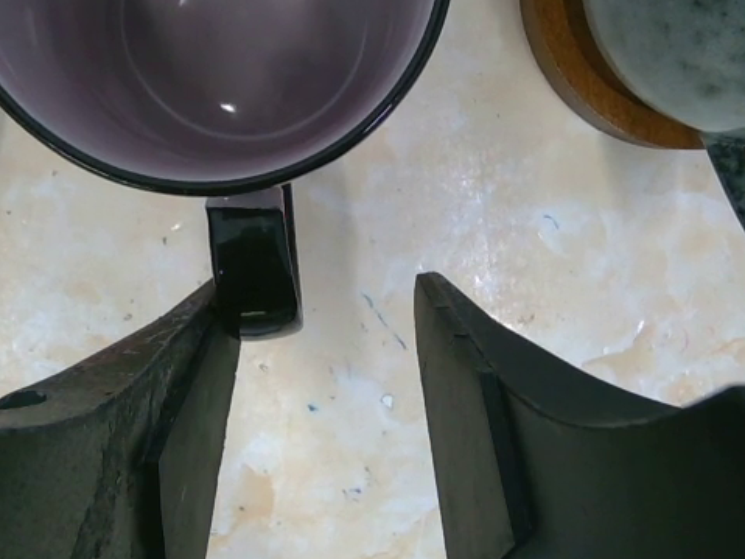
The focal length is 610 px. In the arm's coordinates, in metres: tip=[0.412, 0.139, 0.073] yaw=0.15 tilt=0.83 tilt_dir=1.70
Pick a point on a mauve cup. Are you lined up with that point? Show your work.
Mauve cup: pixel (198, 5)
Where the gripper would land, going straight down: (327, 257)
Error right in the picture ~ -0.040 m
Error up in the picture ~ 0.078 m
Picture right, in the arm's axes = (cos(yaw), sin(yaw)) = (cos(0.15), sin(0.15)) = (0.989, 0.149)
Picture up, in the arm's axes = (-sin(yaw), cos(yaw)) = (-0.149, 0.989)
Move = error right * picture right + error up * picture up = -0.040 * (0.989, 0.149) + 0.078 * (-0.149, 0.989) = (-0.051, 0.071) m
New position = tip + move = (0.412, 0.139) + (-0.051, 0.071) = (0.361, 0.210) m
Distance to move = sqrt((-0.051)**2 + 0.071**2) = 0.087 m
Lined up (within 0.02 m)? 0.087 >= 0.02, so no
